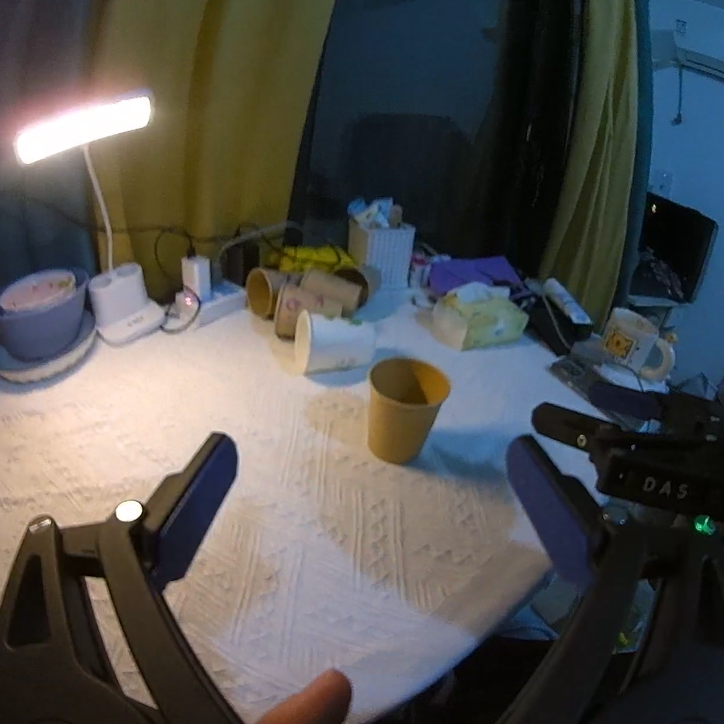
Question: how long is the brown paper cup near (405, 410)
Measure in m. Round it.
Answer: 0.10 meters

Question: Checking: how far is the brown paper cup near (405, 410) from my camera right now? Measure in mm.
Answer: 273 millimeters

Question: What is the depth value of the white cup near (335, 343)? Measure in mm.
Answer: 393 millimeters

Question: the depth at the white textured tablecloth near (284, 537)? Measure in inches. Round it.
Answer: 9 inches

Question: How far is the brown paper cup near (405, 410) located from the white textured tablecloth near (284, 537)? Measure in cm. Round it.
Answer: 14 centimeters

